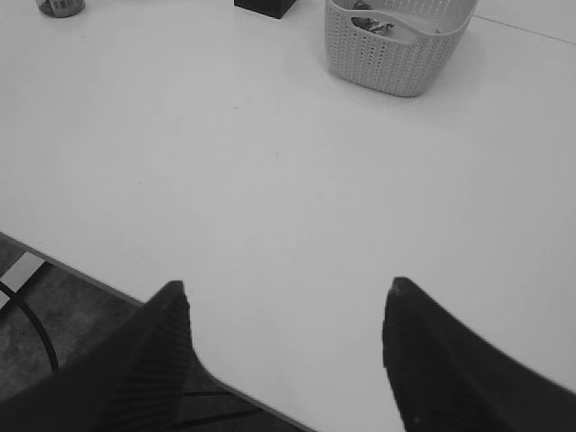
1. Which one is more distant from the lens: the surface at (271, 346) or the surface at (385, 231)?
The surface at (385, 231)
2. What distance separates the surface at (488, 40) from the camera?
Approx. 23.7 inches
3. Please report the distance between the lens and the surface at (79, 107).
Approx. 18.8 inches
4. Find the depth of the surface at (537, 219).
Approx. 16.6 inches
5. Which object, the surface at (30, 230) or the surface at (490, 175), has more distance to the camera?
The surface at (490, 175)
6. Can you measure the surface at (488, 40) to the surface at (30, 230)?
Approx. 23.2 inches
